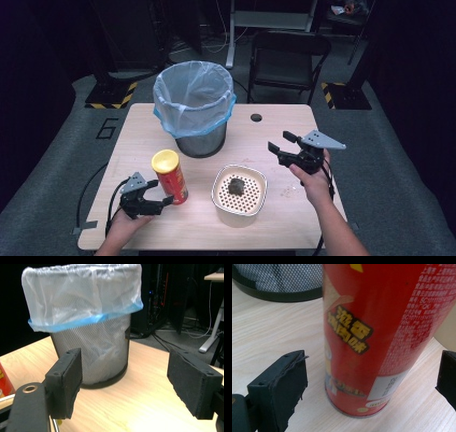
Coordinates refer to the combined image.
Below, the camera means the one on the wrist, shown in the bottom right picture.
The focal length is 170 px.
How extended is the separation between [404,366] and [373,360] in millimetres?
21

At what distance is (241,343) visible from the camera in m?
0.20

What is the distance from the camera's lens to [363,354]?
85 millimetres

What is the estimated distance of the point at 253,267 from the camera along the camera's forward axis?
220mm

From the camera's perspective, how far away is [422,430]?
0.491ft

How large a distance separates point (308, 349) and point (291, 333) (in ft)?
0.12

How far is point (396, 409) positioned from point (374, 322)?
0.12 m

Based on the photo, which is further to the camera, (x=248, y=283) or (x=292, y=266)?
(x=248, y=283)

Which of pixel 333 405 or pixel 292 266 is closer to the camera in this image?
pixel 333 405

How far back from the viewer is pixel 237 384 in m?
0.17

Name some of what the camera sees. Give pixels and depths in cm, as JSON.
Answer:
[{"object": "can", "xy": [376, 328], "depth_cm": 7.1}]

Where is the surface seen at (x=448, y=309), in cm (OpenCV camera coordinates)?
(4.4, -1.7, 6.8)

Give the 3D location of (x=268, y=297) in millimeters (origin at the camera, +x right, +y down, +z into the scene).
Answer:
(-104, -71, 245)

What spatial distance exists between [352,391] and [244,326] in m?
0.17

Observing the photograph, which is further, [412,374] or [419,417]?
[412,374]

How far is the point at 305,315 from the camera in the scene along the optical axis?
9.50 inches

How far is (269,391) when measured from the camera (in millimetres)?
62

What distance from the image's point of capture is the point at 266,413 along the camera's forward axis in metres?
0.06
